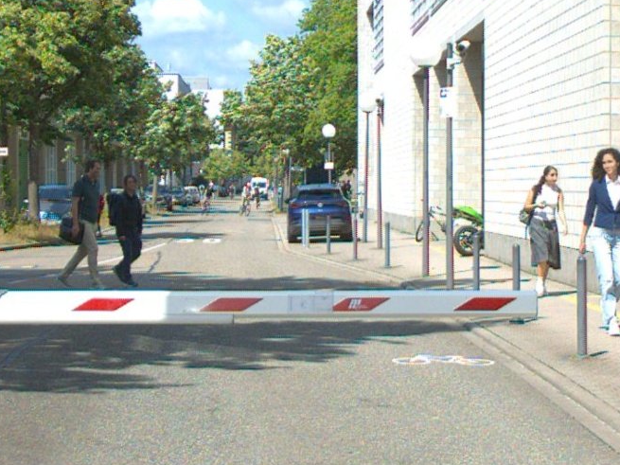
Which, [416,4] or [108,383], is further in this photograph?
[416,4]

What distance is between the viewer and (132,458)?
8478 millimetres

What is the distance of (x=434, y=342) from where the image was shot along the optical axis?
15049mm

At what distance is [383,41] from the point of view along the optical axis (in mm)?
60373

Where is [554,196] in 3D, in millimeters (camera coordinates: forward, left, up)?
(20743, -3311, 467)

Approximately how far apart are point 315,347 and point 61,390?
3829 mm

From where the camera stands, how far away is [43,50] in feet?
136

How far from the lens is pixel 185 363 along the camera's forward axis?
1300cm

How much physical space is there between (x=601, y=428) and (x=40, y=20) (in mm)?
34077

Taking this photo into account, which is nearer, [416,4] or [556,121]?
[556,121]

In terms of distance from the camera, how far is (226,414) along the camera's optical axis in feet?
33.0

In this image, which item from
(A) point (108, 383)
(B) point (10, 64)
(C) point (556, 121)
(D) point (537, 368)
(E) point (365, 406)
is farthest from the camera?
(B) point (10, 64)

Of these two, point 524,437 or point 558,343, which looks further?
point 558,343

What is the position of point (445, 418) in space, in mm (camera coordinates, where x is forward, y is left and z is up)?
(10116, -891, -1167)

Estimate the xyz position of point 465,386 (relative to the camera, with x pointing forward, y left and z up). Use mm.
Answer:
(11540, -1165, -1109)

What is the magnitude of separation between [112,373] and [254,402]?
6.60 feet

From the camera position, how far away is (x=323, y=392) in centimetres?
1113

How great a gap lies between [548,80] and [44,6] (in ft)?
76.4

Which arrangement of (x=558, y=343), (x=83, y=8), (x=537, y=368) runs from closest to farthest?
(x=537, y=368) < (x=558, y=343) < (x=83, y=8)

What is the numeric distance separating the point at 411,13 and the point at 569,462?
39687mm

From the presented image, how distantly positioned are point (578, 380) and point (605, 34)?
32.5 feet

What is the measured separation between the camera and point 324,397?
35.7 feet

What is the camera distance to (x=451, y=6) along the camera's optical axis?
37.9 meters
